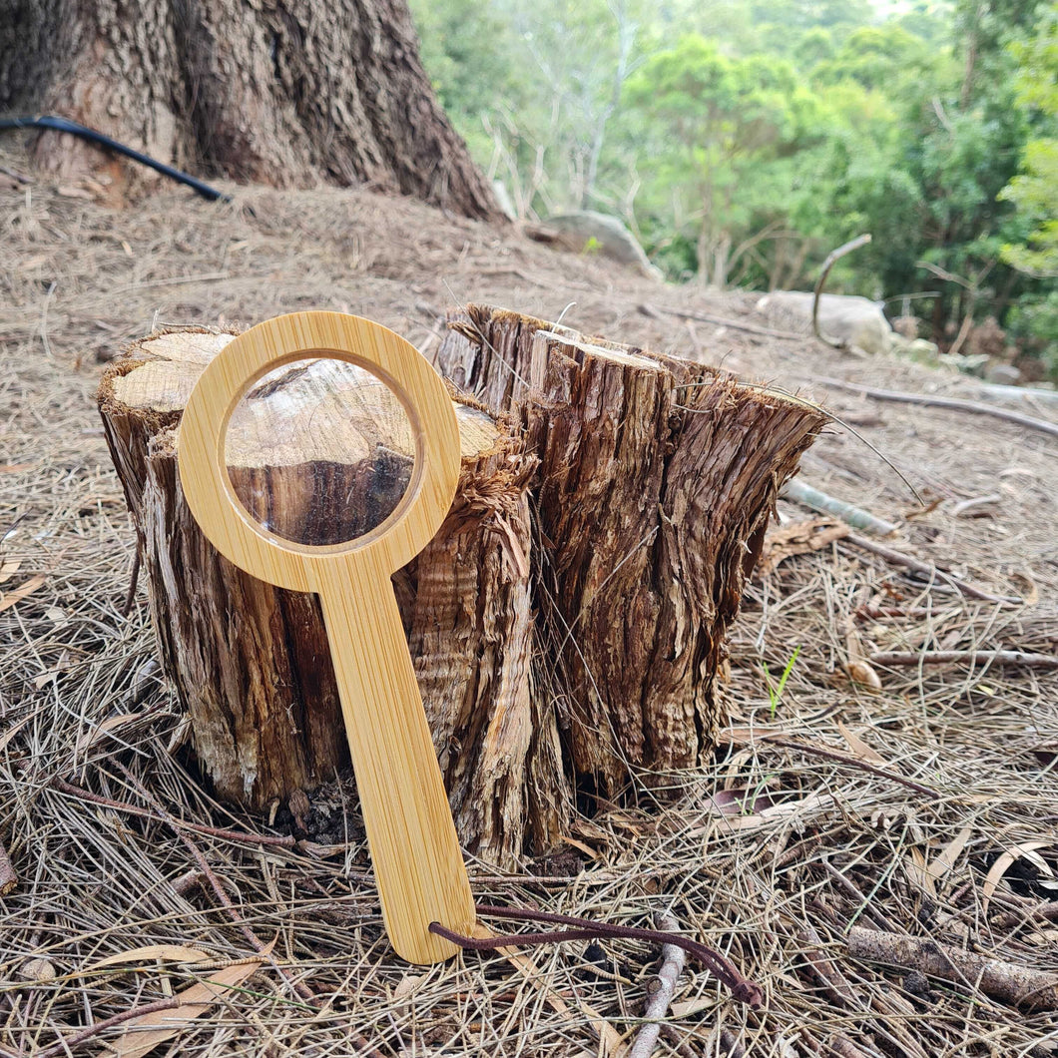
As far as I can tell, the thin stick at pixel (x=183, y=823) is 30 cm from the camera.
The cut log at pixel (x=501, y=581) has a depth from the camera of 30 cm.
Relative to the camera, the brown leather cord loop sits at a depth of 27 cm.
Between the point at (x=545, y=818) and the point at (x=346, y=575), the lens is nearest to the point at (x=346, y=575).
Looking through the camera, the bamboo magnifying glass at pixel (x=353, y=598) is about 26 cm away.
In the real scene, the bamboo magnifying glass at pixel (x=353, y=598) and the thin stick at pixel (x=183, y=823) are separated by 9 cm, point to point.
